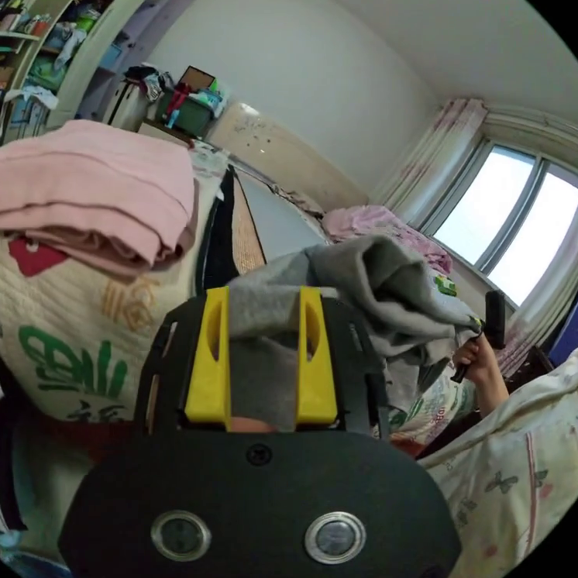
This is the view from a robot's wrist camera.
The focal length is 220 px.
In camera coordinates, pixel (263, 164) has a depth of 300cm.
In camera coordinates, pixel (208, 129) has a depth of 252cm.
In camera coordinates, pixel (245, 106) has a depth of 251cm.
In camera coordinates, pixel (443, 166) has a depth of 246cm.
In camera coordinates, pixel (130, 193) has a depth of 24cm.
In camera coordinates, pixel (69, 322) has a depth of 20cm.
